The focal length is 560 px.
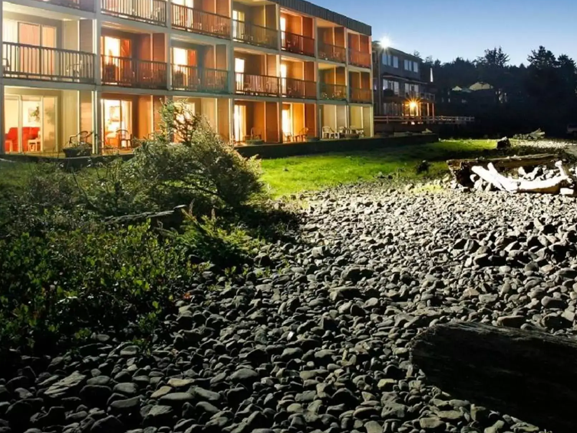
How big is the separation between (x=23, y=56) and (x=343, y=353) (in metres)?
16.3

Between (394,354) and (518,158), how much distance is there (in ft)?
36.0

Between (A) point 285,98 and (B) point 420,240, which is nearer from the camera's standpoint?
(B) point 420,240

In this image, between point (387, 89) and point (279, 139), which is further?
point (387, 89)

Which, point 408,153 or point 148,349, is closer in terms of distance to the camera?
point 148,349

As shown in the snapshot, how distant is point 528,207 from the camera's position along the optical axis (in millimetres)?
9438

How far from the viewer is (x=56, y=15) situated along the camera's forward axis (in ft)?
61.2

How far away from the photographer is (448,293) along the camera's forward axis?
5533 millimetres

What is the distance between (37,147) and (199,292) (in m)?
15.5

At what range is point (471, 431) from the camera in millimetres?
3179

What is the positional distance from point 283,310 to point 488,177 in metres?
8.43

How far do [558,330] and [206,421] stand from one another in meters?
2.93

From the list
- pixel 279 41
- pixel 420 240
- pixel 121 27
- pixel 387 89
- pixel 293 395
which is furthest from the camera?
pixel 387 89

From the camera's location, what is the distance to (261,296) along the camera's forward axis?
574 centimetres

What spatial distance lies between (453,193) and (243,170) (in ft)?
15.3

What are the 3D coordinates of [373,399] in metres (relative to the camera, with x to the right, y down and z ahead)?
(0.56, 1.17, 3.67)

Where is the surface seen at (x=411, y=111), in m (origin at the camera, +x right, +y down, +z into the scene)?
(11.74, -9.95, 51.76)

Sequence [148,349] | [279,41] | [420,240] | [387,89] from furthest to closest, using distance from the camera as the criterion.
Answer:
[387,89] → [279,41] → [420,240] → [148,349]

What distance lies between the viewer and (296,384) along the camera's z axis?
3.93 meters

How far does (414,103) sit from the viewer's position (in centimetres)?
5031

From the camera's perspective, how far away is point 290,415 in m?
3.53

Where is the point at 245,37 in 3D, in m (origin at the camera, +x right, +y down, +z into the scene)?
(-1.96, -8.36, 25.77)

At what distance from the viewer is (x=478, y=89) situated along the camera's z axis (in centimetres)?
6981
